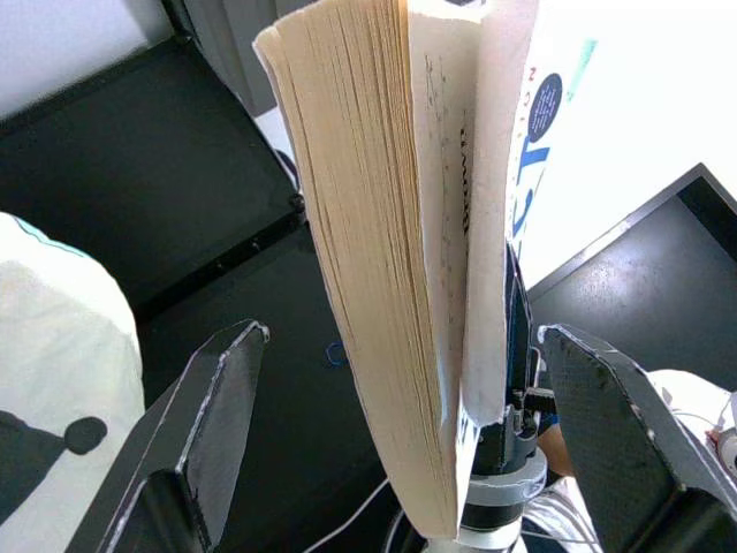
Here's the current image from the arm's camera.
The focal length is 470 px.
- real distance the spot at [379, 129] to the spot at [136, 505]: 7.3 cm
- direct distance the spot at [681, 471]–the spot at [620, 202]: 113.0 cm
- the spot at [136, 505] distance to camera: 6.2 cm
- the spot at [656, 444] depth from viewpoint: 6.9 cm
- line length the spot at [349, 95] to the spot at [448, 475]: 10.8 cm
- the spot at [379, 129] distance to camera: 9.0 cm
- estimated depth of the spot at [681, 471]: 6.5 cm
